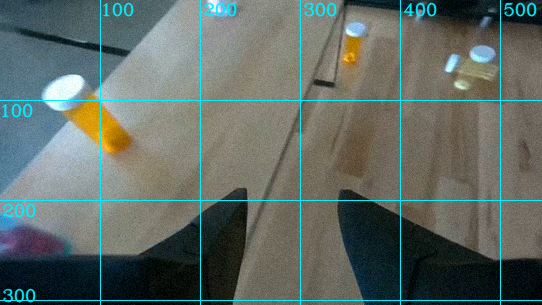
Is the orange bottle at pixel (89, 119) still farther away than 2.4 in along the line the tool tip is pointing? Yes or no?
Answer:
yes
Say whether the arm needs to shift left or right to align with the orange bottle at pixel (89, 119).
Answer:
left
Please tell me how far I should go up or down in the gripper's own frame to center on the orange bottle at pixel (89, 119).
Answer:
0.5 in up
